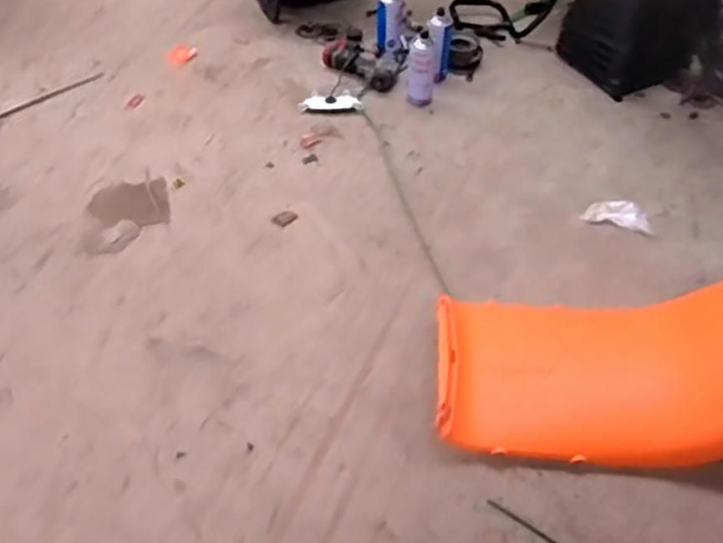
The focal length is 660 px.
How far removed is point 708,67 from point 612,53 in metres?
0.316

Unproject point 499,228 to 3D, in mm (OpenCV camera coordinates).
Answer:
(294, -90, 1393)

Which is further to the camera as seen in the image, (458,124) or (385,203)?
(458,124)

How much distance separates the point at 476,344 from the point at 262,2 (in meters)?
1.430

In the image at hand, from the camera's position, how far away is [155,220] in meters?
1.408

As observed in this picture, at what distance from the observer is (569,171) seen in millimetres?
1560

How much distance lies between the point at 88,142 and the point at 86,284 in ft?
1.492

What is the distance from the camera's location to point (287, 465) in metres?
1.016

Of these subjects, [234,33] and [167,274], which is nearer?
[167,274]

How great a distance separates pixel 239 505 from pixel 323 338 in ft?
1.086

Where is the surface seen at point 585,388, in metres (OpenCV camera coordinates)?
(0.365, 0.191, 1.049)

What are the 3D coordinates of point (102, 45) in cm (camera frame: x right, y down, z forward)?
(-70.7, -61.8, 189.1)

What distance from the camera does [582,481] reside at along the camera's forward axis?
100.2 centimetres

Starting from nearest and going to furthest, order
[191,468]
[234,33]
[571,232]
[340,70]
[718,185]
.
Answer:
[191,468]
[571,232]
[718,185]
[340,70]
[234,33]

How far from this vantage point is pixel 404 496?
98.1cm

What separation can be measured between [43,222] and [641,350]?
1.161 m

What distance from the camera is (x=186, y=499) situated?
3.277 feet

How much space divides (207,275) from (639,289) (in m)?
0.904

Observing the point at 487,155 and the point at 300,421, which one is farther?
the point at 487,155

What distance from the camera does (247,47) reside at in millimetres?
1918

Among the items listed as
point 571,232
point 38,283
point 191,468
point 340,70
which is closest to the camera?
point 191,468

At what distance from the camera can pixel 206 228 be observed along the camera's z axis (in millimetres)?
1399

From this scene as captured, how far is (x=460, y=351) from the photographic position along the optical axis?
107.9cm
